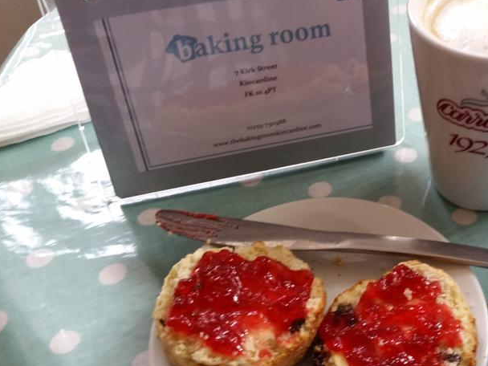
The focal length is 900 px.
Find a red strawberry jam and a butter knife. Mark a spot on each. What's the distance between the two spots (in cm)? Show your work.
Red strawberry jam: pixel (239, 300), depth: about 37.7 cm
Butter knife: pixel (346, 242), depth: about 41.6 cm
Difference in the image plane: about 4.8 cm
Depth difference = 41.6 - 37.7 = 3.9 cm
Total distance = sqrt(difference in the image plane^2 + depth difference^2) = sqrt(4.8^2 + 3.9^2) = 6.2 cm
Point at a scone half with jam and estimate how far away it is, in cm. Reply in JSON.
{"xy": [239, 313], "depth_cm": 37.3}
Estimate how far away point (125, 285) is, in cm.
41.9
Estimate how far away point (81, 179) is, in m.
0.469
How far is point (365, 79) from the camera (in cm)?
45.2
